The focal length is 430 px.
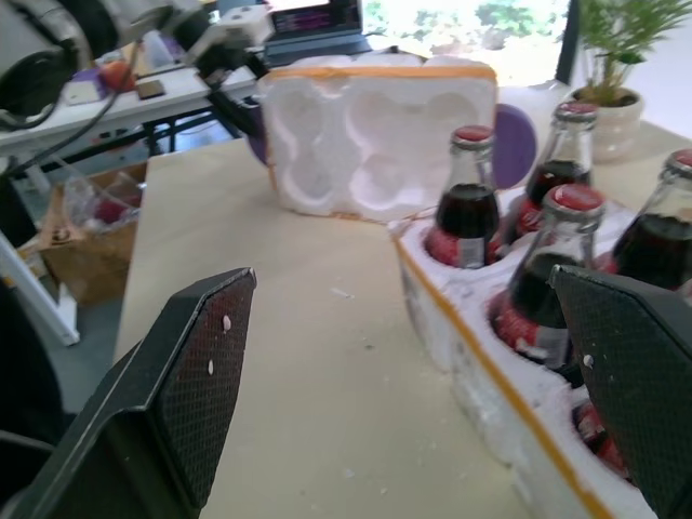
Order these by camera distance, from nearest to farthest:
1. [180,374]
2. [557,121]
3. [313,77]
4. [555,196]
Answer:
1. [180,374]
2. [555,196]
3. [557,121]
4. [313,77]

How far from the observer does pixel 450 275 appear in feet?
0.940

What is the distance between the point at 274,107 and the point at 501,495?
1.350ft

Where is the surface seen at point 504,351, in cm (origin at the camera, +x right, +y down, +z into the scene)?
(8.9, 5.1, 23.1)

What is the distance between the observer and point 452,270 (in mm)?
290

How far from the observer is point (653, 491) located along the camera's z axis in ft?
0.222

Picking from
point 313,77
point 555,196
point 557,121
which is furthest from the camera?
point 313,77

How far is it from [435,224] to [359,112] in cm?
19.2

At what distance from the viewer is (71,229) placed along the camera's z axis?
1.459m

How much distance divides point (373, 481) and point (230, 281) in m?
0.256

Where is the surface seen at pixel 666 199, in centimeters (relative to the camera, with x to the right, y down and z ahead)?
(17.6, -3.2, 22.7)

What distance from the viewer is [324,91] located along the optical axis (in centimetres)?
44.3

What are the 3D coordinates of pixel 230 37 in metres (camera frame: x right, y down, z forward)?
(-0.114, -0.231, 0.441)

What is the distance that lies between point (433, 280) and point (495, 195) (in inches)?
3.25

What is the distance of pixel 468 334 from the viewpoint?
0.248 meters

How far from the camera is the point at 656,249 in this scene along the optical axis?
0.240 m

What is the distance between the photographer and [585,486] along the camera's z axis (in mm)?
175

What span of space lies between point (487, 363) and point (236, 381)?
18.2 centimetres

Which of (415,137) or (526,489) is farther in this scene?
(415,137)

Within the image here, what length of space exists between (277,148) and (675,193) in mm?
387

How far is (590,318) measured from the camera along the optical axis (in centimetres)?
8.7

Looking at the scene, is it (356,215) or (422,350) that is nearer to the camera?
(422,350)
